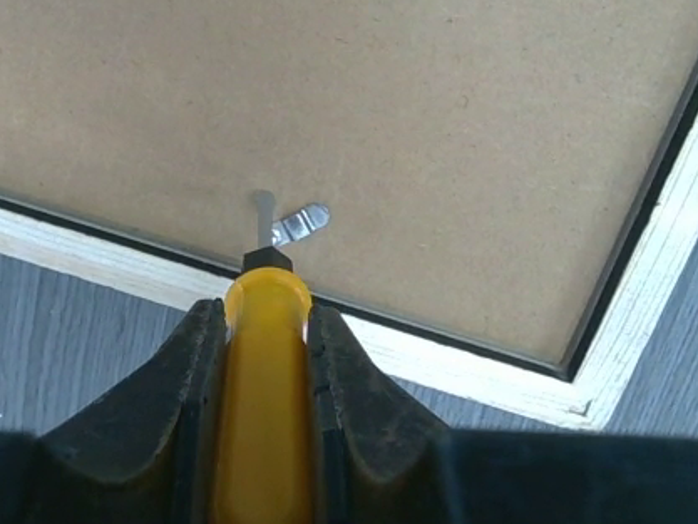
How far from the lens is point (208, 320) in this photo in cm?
12.4

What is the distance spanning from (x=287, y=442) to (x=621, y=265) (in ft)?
0.56

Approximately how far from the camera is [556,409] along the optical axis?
0.773 feet

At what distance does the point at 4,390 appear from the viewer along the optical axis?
0.25 meters

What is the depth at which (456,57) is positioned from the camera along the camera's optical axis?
20.9cm

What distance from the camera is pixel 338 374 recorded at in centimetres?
10.3

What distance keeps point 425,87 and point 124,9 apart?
0.09 meters

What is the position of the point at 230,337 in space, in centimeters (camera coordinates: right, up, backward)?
(-2.0, -1.3, -12.2)

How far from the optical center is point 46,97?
0.21 m

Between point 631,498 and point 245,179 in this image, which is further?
point 245,179

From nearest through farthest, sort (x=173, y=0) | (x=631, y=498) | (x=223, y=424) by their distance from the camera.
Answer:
1. (x=631, y=498)
2. (x=223, y=424)
3. (x=173, y=0)

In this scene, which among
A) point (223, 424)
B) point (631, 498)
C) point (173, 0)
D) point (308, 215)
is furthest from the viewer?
point (308, 215)

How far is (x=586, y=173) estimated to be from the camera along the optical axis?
8.72 inches

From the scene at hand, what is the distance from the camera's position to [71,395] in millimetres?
254

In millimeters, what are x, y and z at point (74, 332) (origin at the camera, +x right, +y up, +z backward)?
(-96, -25, -246)

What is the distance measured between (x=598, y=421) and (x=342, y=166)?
0.370 feet

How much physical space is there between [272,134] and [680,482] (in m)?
0.19

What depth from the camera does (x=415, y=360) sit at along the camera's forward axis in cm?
23.1

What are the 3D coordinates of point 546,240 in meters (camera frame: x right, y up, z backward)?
(0.060, 0.007, -0.229)

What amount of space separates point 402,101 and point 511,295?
7.1 cm

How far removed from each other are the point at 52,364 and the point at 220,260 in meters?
0.08

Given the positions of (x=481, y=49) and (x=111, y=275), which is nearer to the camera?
(x=481, y=49)
